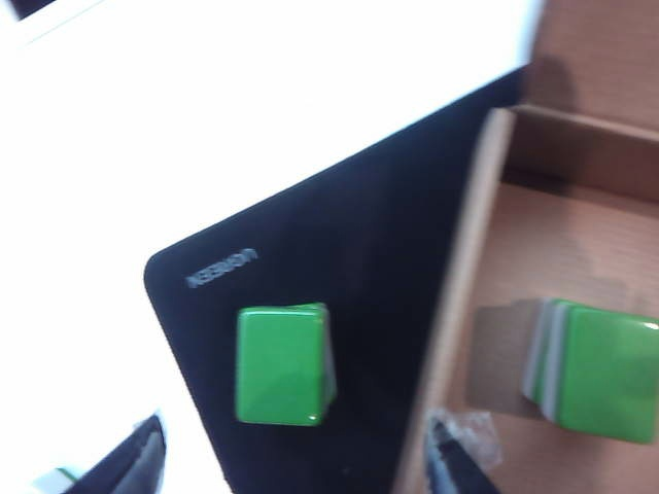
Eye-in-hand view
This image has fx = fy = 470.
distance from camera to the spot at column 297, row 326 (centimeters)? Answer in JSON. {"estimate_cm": 18.0}
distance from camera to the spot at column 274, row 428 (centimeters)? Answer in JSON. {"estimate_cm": 22.3}
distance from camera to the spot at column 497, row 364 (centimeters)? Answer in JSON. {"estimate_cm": 21.0}
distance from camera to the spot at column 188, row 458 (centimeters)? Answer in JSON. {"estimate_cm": 22.9}
